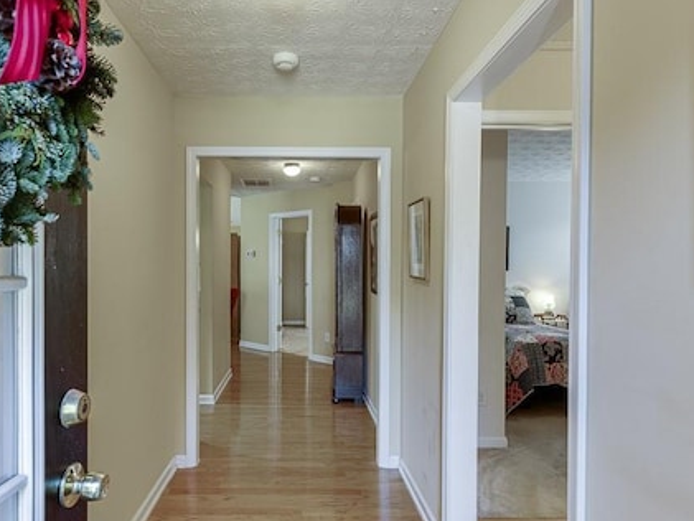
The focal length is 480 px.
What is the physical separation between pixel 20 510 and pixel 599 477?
3.83 feet

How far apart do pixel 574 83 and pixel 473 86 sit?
83cm

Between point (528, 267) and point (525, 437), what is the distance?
3.67 metres

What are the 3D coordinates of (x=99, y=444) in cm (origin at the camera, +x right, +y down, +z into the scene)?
(-100, 74, 183)

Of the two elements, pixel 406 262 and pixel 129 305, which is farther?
pixel 406 262

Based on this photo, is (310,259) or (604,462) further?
(310,259)

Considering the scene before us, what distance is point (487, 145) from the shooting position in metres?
3.59

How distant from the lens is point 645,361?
1006 mm

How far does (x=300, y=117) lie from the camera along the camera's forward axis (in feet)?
10.3

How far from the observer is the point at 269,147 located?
309 cm

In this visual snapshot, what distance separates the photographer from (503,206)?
3.66 metres

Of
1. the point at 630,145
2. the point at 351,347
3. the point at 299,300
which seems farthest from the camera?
the point at 299,300

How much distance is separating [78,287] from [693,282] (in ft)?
3.70

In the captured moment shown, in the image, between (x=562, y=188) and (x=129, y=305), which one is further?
(x=562, y=188)

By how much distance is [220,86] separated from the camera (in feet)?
9.56

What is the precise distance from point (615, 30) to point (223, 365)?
15.6 feet

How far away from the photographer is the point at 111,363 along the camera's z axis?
1.95 m

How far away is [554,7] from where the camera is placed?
4.63 ft

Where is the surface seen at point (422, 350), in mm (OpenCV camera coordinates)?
(395, 487, 2657)

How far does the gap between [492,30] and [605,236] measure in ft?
3.28

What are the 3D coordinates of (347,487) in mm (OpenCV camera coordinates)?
(-12, 1371, 2906)

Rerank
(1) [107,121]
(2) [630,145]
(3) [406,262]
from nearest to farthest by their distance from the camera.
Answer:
(2) [630,145] < (1) [107,121] < (3) [406,262]

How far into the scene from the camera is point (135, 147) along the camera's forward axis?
7.41 feet
